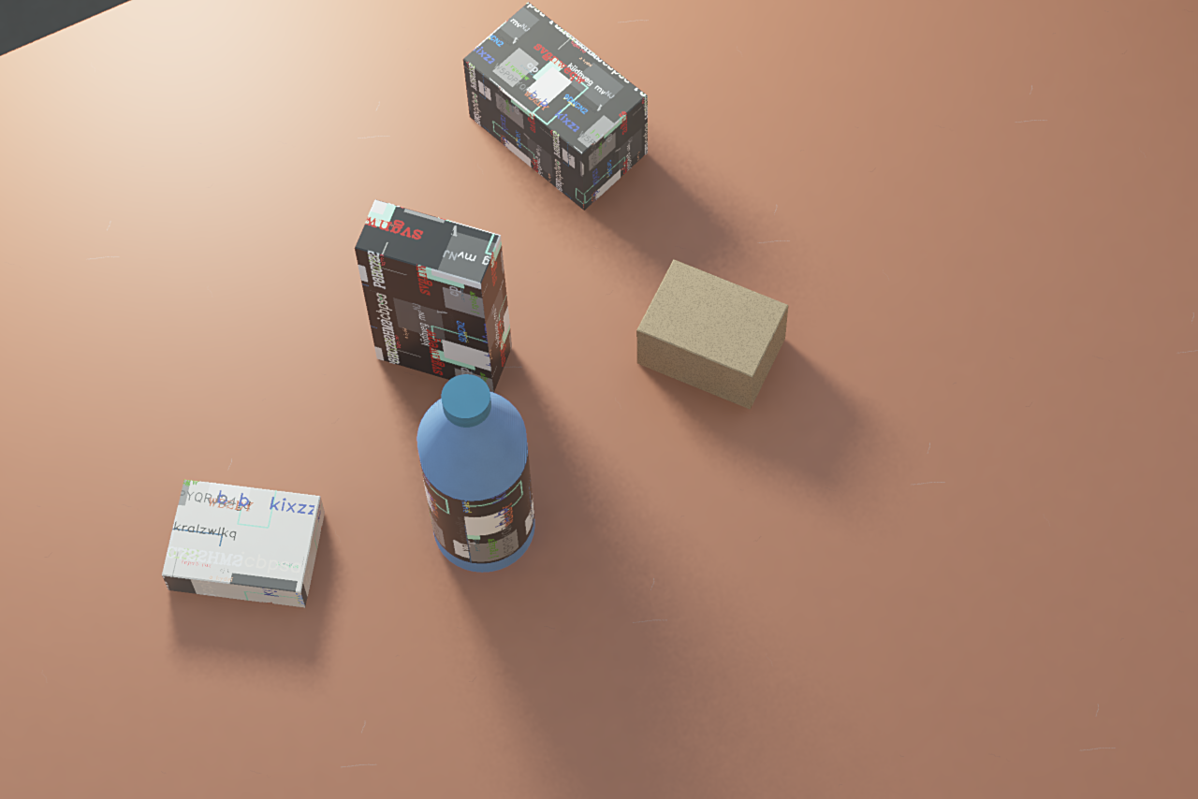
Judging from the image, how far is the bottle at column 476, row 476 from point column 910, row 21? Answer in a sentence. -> The distance is about 0.55m.
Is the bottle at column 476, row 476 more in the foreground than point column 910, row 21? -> Yes
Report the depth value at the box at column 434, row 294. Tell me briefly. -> Roughly 1.72m from the viewpoint.
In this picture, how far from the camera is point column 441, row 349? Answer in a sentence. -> The camera is 1.80m from point column 441, row 349.
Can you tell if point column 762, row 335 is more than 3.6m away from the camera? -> No
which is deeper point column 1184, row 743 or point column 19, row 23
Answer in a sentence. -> It would be point column 19, row 23.
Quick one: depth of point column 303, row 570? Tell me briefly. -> Close to 1.74m.
